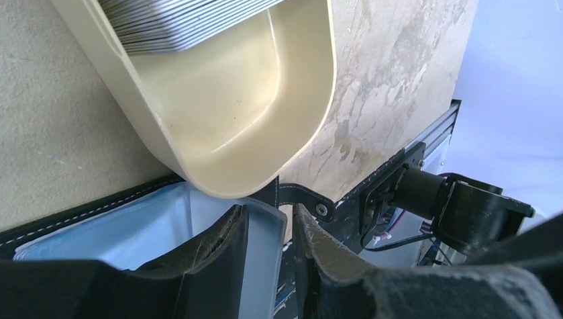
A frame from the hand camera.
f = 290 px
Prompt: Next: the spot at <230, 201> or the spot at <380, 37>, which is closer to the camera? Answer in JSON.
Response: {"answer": "spot at <230, 201>"}

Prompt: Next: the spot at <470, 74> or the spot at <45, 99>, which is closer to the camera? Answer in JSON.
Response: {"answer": "spot at <45, 99>"}

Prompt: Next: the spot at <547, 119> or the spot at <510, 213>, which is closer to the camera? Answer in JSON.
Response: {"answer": "spot at <510, 213>"}

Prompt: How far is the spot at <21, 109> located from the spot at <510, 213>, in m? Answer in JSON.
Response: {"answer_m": 0.418}

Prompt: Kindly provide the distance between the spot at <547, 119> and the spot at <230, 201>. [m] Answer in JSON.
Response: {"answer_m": 0.601}

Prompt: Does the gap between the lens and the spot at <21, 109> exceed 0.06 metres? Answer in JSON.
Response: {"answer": true}

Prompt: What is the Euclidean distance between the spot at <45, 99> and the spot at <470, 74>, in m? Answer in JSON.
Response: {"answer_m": 0.653}

